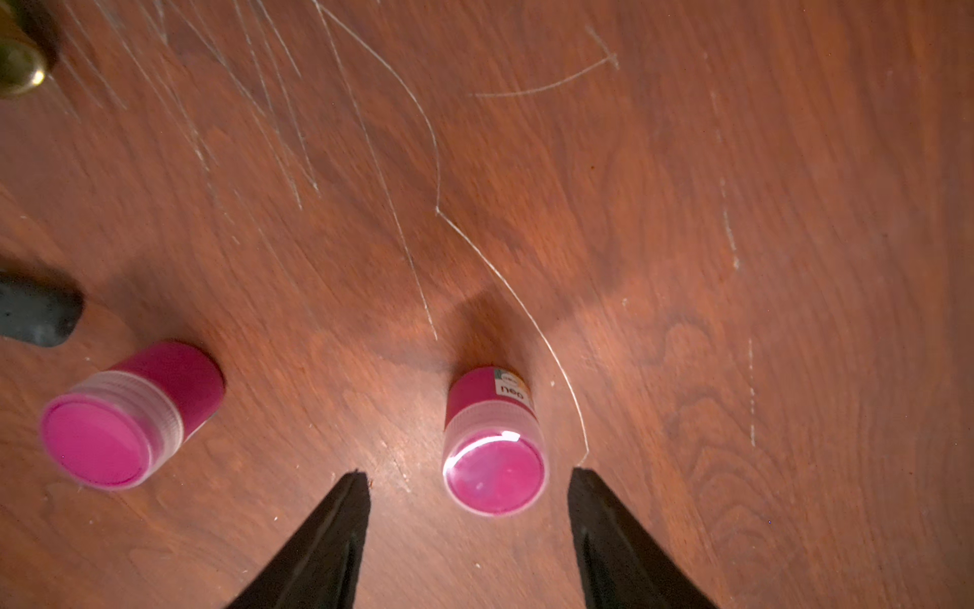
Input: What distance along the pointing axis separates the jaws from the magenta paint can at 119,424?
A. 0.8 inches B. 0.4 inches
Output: B
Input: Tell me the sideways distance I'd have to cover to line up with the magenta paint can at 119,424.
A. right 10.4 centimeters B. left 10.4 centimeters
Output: B
